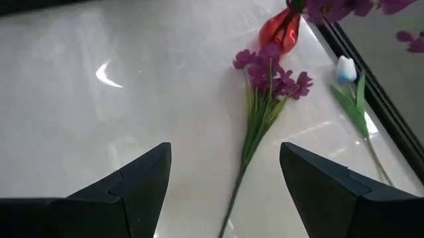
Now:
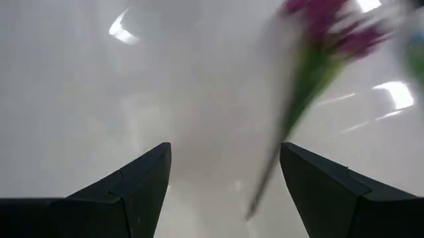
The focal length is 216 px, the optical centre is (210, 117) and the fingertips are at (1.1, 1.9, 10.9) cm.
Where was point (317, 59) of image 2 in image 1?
[263, 102]
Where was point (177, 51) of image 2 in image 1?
[154, 97]
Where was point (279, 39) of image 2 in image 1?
[233, 88]
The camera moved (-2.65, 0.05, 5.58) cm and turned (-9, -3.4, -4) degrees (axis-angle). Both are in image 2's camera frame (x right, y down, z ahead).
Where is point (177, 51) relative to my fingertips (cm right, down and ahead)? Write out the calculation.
In image 1: (154, 97)
Lens distortion: small
Corrected for the turn = (154, 97) rotated by (9, 3.4, 4) degrees = (169, 59)
Disparity in x = 169 - 177 = -8 px, too small to triangulate
Estimated depth ~ 28.4 cm
Right of the camera = (x - centre x) * depth / focal length = (177 - 210) * 28.4 / 216 = -4.3 cm
Down from the camera = (y - centre y) * depth / focal length = (51 - 117) * 28.4 / 216 = -8.7 cm
From the fingertips = (right, down, depth) - fingertips = (-4.3, -8.7, 28.4) - (1.1, 1.9, 10.9) = (-5.4, -10.6, 17.5) cm
Between the fingers? no
